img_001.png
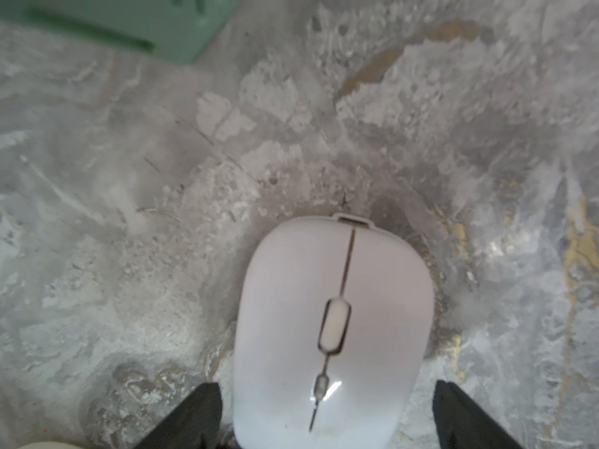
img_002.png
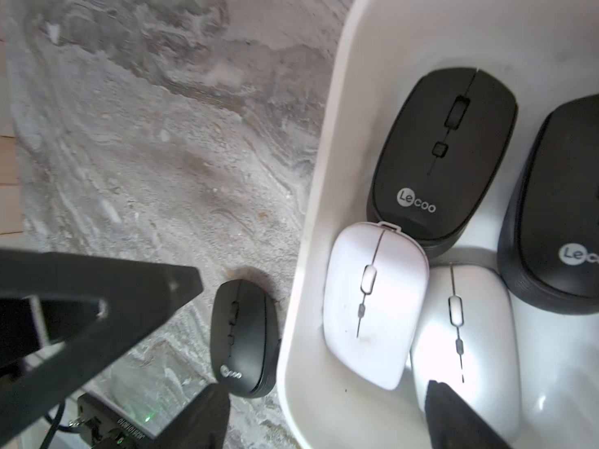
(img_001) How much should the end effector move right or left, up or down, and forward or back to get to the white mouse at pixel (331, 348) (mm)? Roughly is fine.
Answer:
left: 0 mm, up: 28 mm, back: 6 mm
